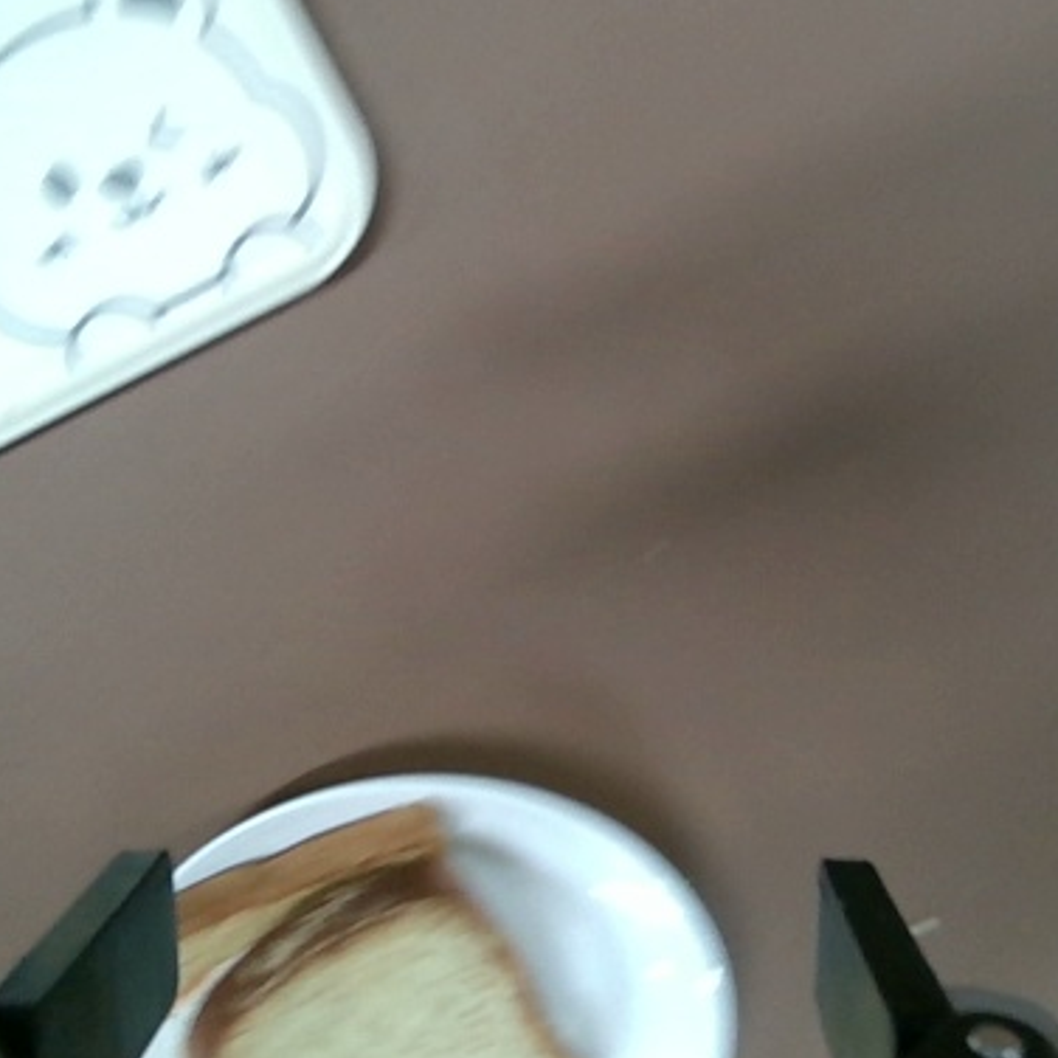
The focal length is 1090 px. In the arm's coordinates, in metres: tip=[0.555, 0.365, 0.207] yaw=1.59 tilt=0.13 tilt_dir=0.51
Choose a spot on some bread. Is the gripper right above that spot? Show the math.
Bread: pixel (386, 1031)
Spot straight below the gripper: (499, 516)
Offset right in the picture ~ -0.041 m
Offset up in the picture ~ -0.153 m
Picture right, in the arm's axes = (cos(yaw), sin(yaw)) = (cos(1.59), sin(1.59)) = (-0.019, 1.000)
Picture up, in the arm's axes = (-sin(yaw), cos(yaw)) = (-1.000, -0.019)
Move = offset right * picture right + offset up * picture up = -0.041 * (-0.019, 1.000) + (-0.153) * (-1.000, -0.019) = (0.154, -0.038) m
Target = tip + move = (0.555, 0.365) + (0.154, -0.038) = (0.709, 0.327) m
Length of the move = sqrt(0.154**2 + (-0.038)**2) = 0.159 m
Lined up (within 0.02 m)? 0.159 >= 0.02, so no
